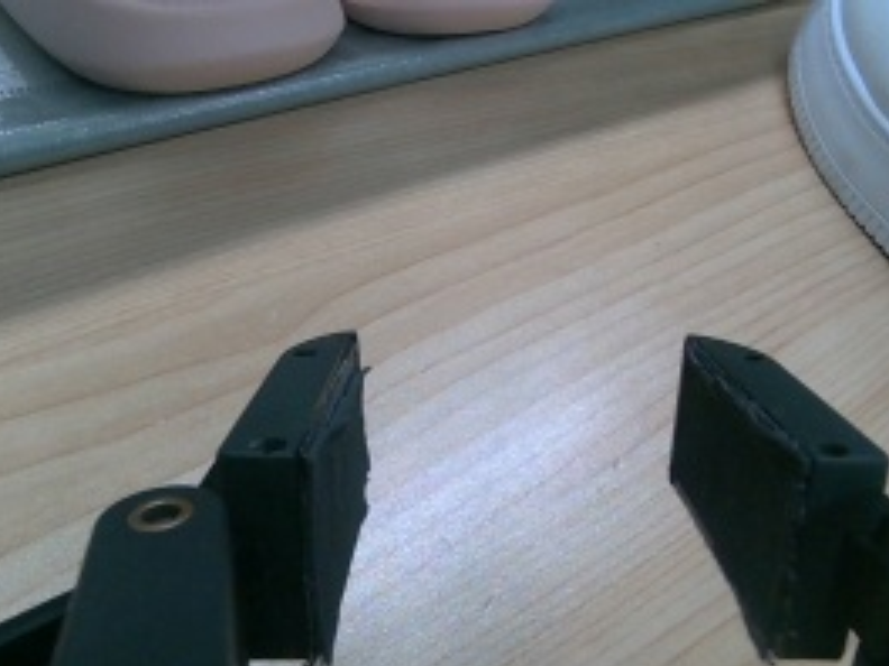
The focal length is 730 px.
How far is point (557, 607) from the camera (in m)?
0.157
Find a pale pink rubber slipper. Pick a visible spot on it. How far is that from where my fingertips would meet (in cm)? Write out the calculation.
Where the fingertips would meet: at (507, 372), depth ≈ 10.8 cm
Pale pink rubber slipper: at (149, 45), depth ≈ 18.5 cm
Forward = object depth − fingertip depth = 18.5 − 10.8 = 7.7 cm
Right of the fingertips ≈ -8.8 cm
Down from the fingertips ≈ -8.7 cm
Straight-line distance = √(forward² + right² + down²) = √(7.7² + (-8.8)² + (-8.7)²) = 14.6 cm
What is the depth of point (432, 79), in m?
0.251
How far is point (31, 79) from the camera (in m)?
0.199
